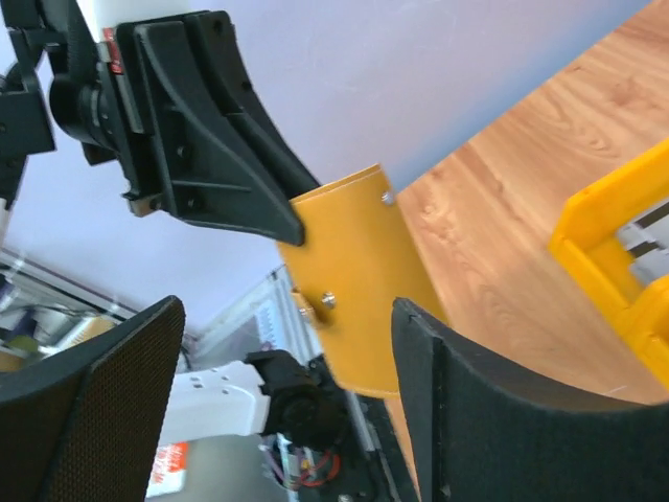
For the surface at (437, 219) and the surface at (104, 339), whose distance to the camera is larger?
The surface at (437, 219)
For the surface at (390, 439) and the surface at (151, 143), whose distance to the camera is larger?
The surface at (390, 439)
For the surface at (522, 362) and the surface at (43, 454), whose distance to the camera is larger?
The surface at (522, 362)
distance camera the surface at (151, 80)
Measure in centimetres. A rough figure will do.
21 centimeters
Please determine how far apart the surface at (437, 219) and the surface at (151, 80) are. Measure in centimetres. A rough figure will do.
49 centimeters
